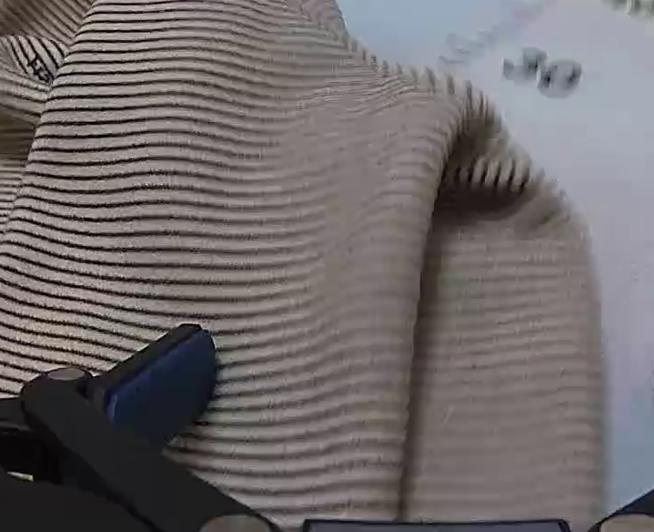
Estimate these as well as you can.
Operator: how far away is point (245, 379) from the camera in this shot
Use inches.
Robot: 5.0
Operator: how far away is point (574, 27) from the camera in this shot
Use inches.
Robot: 10.5
Operator: how far away is point (96, 269) from the camera in this shot
Use inches.
Robot: 5.6
